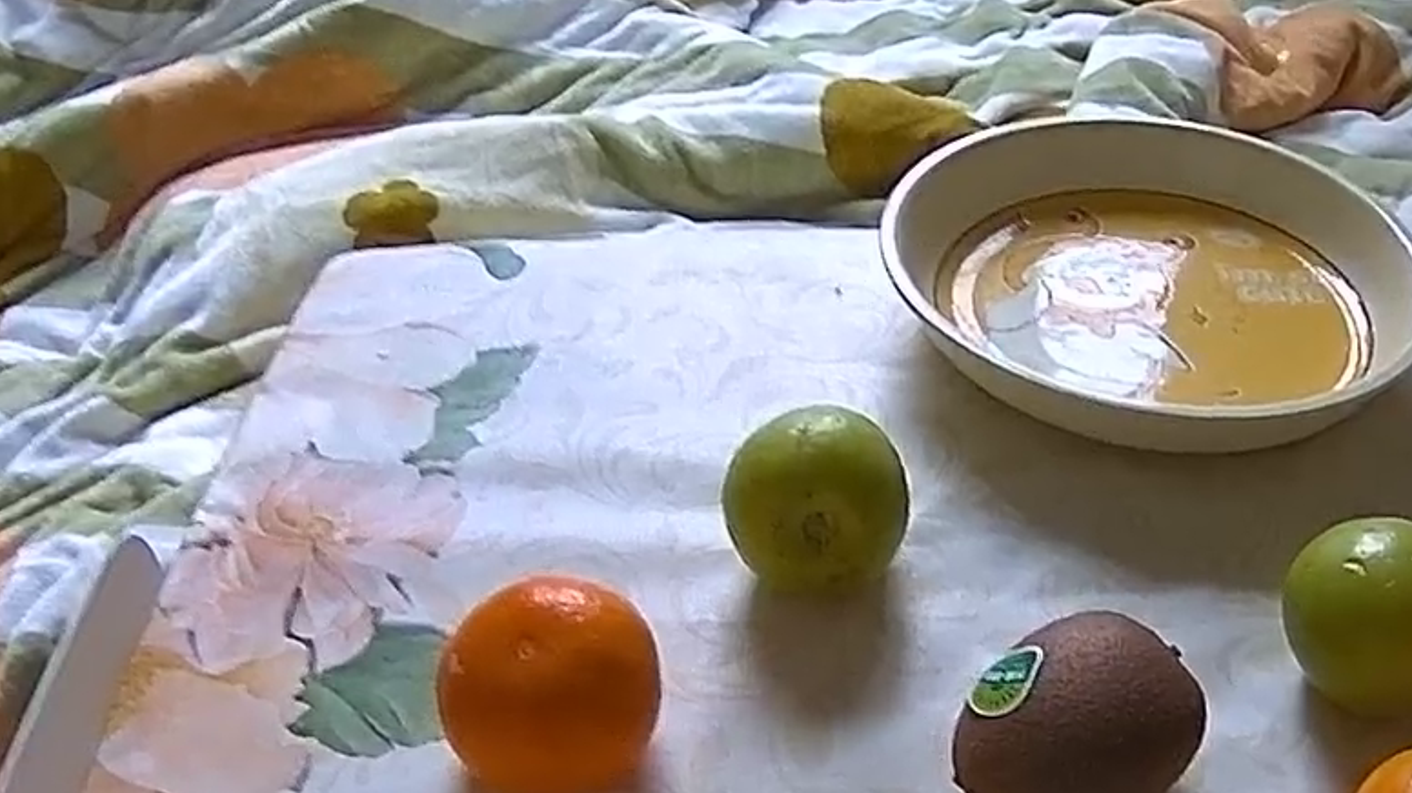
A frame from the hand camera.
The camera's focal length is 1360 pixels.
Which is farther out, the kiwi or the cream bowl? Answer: the cream bowl
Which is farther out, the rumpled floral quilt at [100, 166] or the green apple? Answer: the rumpled floral quilt
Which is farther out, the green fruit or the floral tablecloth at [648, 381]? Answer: the floral tablecloth
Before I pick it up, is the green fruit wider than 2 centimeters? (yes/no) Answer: yes
